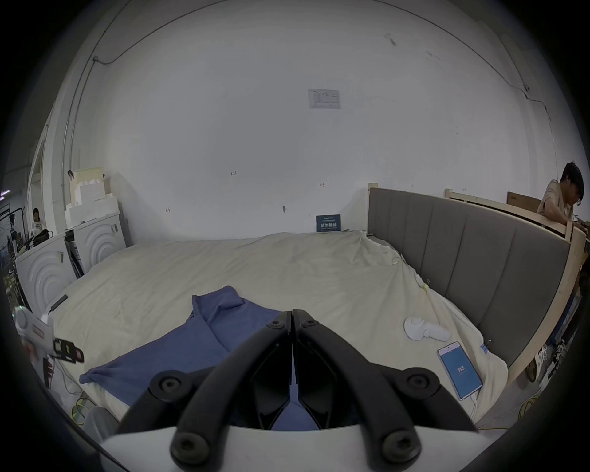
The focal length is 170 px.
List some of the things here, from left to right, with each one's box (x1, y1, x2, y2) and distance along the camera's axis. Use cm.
- dark blue sign: [316, 214, 341, 232], 123.4 cm
- white handheld device: [404, 317, 451, 342], 31.6 cm

